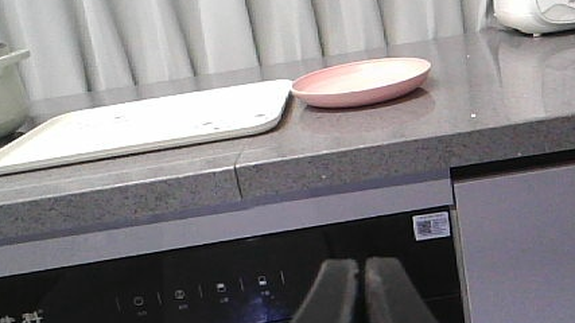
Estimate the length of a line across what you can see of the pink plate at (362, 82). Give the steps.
Physical span ≈ 18.7 cm
Opposite edges: (295, 95), (428, 70)
Span in pixels = √((428 - 295)² + (95 - 70)²) = 135 px
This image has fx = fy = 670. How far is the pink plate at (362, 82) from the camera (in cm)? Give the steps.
Distance = focal length × physical span / span in pixels = 670 × 18.7 / 135 = 92.8 cm
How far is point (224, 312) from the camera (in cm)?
80.3
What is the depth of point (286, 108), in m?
0.952
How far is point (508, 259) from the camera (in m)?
0.786
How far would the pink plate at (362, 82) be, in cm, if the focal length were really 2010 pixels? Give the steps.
Distance = focal length × physical span / span in pixels = 2010 × 18.7 / 135 = 278.4 cm
